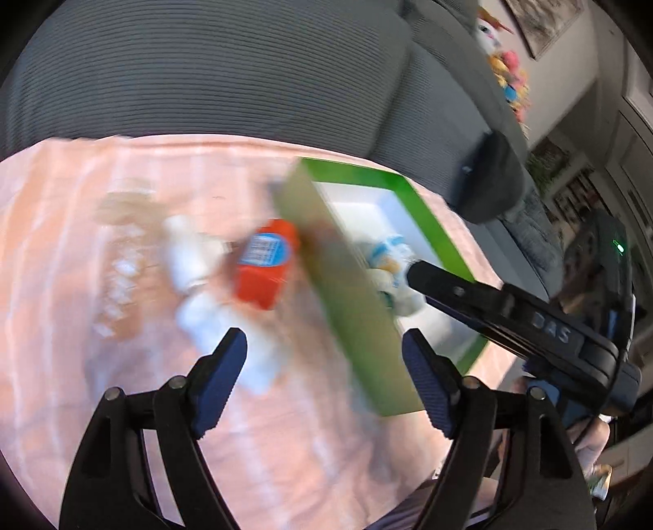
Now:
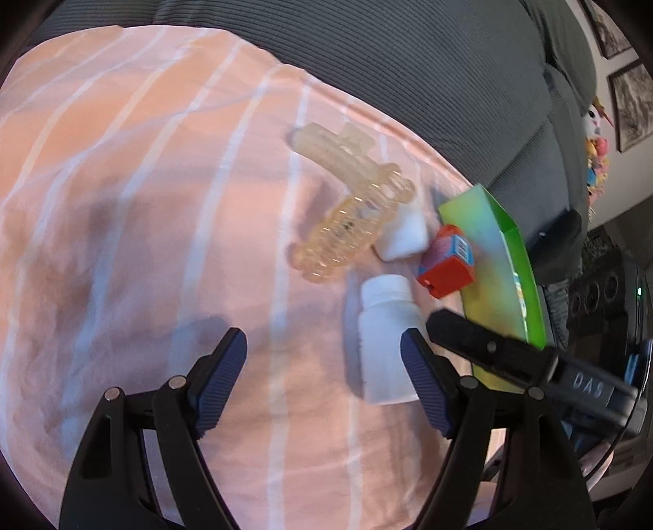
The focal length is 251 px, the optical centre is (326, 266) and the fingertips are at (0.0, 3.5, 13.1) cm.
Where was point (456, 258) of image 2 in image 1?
[244, 267]
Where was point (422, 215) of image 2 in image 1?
[199, 236]
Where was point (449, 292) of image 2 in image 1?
[272, 302]
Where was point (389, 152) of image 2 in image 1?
[203, 172]
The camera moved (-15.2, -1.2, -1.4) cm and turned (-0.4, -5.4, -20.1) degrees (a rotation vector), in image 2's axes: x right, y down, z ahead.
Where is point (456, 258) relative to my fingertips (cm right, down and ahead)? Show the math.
Match in image 1: (244, 267)
Lens distortion: too large to triangulate
Depth by eye ~ 19.7 cm
Right of the camera ~ 11.2 cm
Down from the camera ~ -0.7 cm
Offset = (right, down, depth) - fingertips = (11.2, -0.7, 19.7) - (0.0, 3.5, 13.1) = (11.2, -4.2, 6.6) cm
Would closing now pinch that exact spot? no
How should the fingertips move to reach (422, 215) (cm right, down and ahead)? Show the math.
Match in image 1: (199, 236)
Lens distortion: too large to triangulate
Depth by eye ~ 19.4 cm
Right of the camera ~ 7.9 cm
Down from the camera ~ -4.3 cm
Offset = (right, down, depth) - fingertips = (7.9, -4.3, 19.4) - (0.0, 3.5, 13.1) = (7.9, -7.8, 6.3) cm
Would closing now pinch that exact spot? no
